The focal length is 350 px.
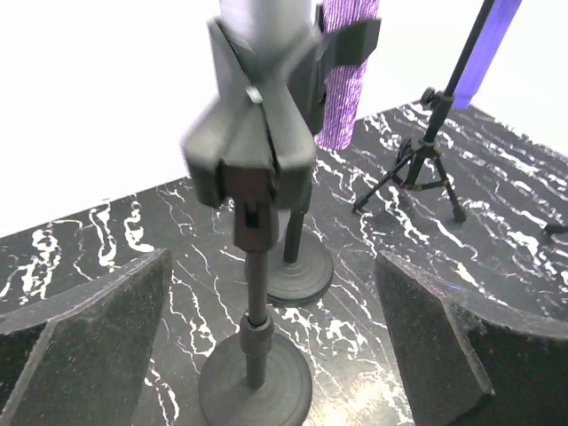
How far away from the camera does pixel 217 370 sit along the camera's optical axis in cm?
33.6

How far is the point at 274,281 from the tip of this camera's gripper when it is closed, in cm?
26.1

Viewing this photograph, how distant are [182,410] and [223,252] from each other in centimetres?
18.6

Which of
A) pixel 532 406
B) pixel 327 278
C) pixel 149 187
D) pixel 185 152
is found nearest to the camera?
pixel 532 406

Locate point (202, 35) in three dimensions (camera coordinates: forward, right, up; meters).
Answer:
(0.427, -0.092, 0.223)

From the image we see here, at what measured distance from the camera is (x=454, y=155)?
0.617 metres

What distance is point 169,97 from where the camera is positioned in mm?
454

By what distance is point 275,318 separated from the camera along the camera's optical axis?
39.1 cm

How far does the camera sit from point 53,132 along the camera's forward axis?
15.90 inches

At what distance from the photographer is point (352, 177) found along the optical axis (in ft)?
1.844

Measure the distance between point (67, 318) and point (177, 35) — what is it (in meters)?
0.417

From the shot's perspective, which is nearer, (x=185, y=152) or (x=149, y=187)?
(x=185, y=152)

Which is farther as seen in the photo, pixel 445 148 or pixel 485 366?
pixel 445 148

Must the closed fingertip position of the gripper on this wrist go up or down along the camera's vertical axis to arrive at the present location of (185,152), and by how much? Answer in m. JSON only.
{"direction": "up", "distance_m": 0.037}

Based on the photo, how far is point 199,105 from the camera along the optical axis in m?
0.485

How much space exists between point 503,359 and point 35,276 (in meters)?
0.478

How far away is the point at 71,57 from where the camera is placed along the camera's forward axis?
36.6cm

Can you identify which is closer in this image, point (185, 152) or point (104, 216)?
point (185, 152)

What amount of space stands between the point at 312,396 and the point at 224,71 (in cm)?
31.7

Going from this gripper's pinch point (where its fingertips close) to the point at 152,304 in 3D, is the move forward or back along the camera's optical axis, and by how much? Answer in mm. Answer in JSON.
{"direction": "back", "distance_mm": 23}

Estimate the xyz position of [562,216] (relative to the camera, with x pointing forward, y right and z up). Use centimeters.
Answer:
(52.6, 43.6, 0.0)

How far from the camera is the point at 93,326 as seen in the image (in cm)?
8.5

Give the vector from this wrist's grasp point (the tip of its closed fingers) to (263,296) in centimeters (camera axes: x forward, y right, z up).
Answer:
(5.2, -0.6, -2.9)

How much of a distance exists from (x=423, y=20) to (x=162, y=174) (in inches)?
20.83

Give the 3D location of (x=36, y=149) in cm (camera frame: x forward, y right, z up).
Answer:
(40.6, -28.5, 7.8)

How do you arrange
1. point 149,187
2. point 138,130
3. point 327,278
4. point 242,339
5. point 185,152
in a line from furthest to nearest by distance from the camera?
point 149,187, point 138,130, point 327,278, point 242,339, point 185,152

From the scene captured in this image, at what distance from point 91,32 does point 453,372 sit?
43.2 centimetres
